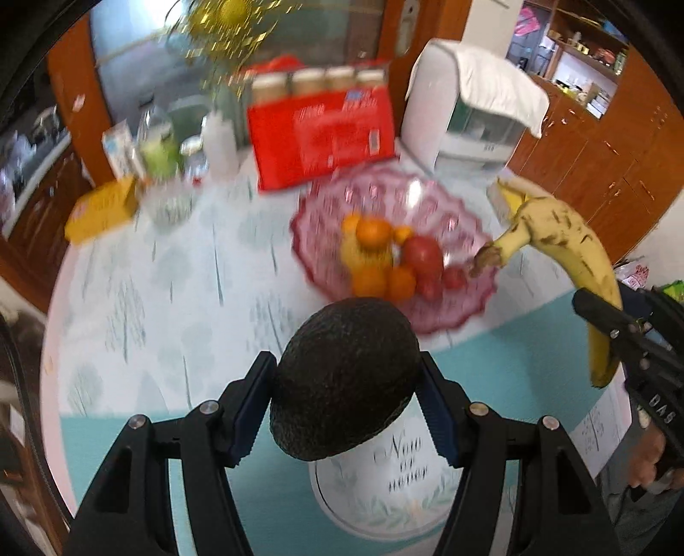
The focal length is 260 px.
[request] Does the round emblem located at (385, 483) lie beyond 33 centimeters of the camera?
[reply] no
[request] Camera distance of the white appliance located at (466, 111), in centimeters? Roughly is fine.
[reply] 36 centimeters, roughly.
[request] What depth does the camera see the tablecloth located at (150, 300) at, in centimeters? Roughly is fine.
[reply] Roughly 31 centimeters.
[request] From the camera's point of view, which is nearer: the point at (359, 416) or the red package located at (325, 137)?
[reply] The point at (359, 416), I think.
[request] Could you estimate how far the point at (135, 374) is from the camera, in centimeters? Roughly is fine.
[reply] About 25 centimeters from the camera.
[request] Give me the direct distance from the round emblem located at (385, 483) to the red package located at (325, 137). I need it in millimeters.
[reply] About 498 millimeters apart.
